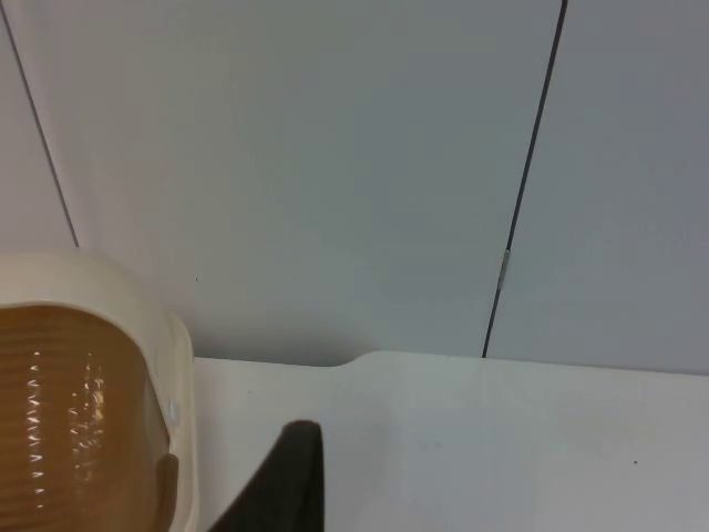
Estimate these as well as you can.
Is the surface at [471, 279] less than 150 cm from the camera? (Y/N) Y
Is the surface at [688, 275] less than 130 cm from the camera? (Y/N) Y
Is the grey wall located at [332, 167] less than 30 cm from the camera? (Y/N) N
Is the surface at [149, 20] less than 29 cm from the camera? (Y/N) N
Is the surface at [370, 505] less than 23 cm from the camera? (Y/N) N
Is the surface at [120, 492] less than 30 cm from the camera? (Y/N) N
